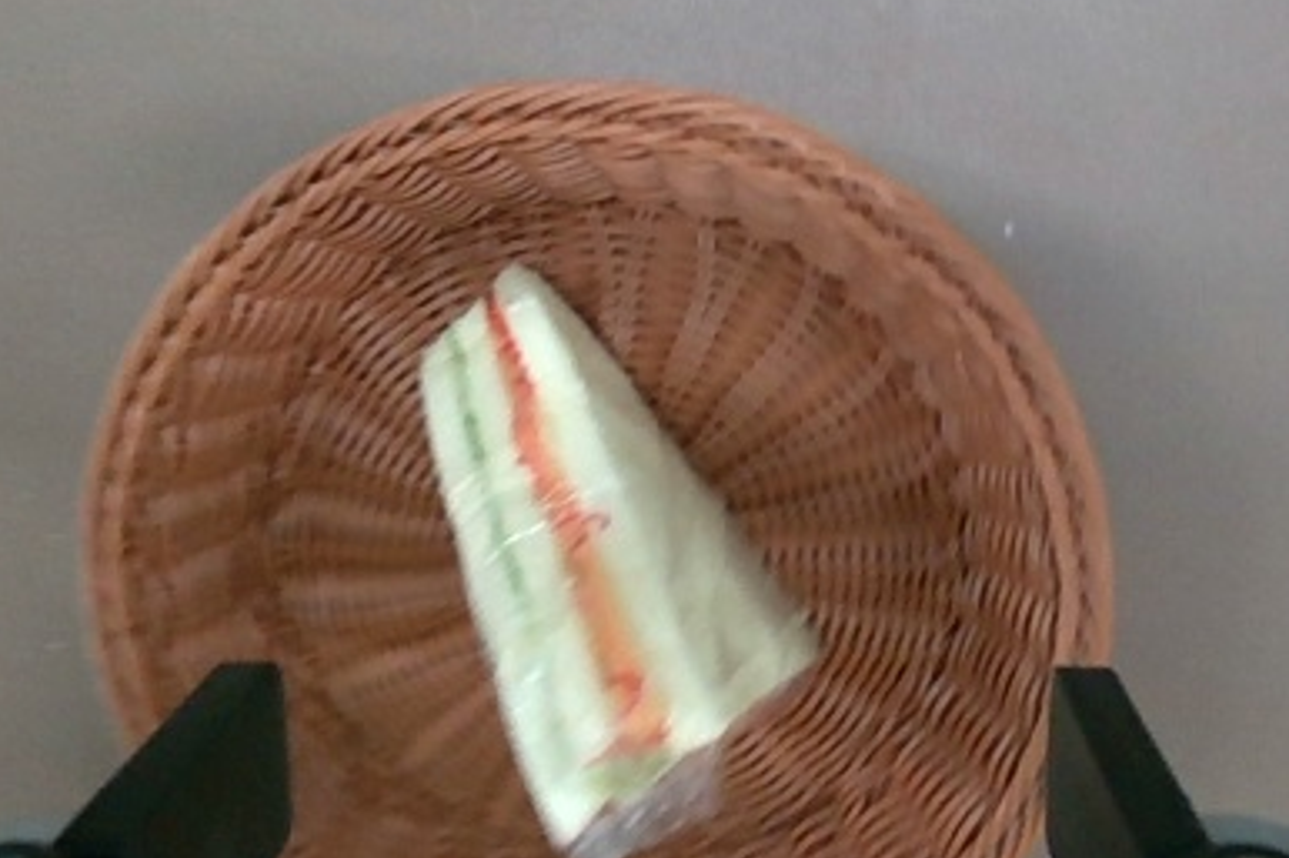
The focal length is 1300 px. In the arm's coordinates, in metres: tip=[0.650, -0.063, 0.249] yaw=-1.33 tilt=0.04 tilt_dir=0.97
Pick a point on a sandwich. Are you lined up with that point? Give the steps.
Sandwich: at (596, 555)
Going straight down, the gripper lands at: (750, 339)
Offset right in the image: about -0.035 m
Offset up in the image: about -0.038 m
Image right, in the arm's axes = (cos(yaw), sin(yaw)) = (cos(-1.33), sin(-1.33)) = (0.238, -0.971)
Image up, in the arm's axes = (-sin(yaw), cos(yaw)) = (0.971, 0.238)
Move = offset right * image right + offset up * image up = -0.035 * (0.238, -0.971) + (-0.038) * (0.971, 0.238) = (-0.045, 0.025) m
Goal = tip + move = (0.650, -0.063) + (-0.045, 0.025) = (0.605, -0.038) m
Length of the move = sqrt((-0.045)^2 + 0.025^2) = 0.051 m
Lined up (within 0.02 m)? 0.051 >= 0.02, so no
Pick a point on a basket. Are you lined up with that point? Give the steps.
Basket: at (198, 422)
Going straight down, the gripper lands at: (750, 339)
Offset right in the image: about -0.161 m
Offset up in the image: about -0.020 m
Image right, in the arm's axes = (cos(yaw), sin(yaw)) = (cos(-1.33), sin(-1.33)) = (0.238, -0.971)
Image up, in the arm's axes = (-sin(yaw), cos(yaw)) = (0.971, 0.238)
Move = offset right * image right + offset up * image up = -0.161 * (0.238, -0.971) + (-0.020) * (0.971, 0.238) = (-0.058, 0.152) m
Goal = tip + move = (0.650, -0.063) + (-0.058, 0.152) = (0.592, 0.089) m
Length of the move = sqrt((-0.058)^2 + 0.152^2) = 0.163 m
Lined up (within 0.02 m)? 0.163 >= 0.02, so no
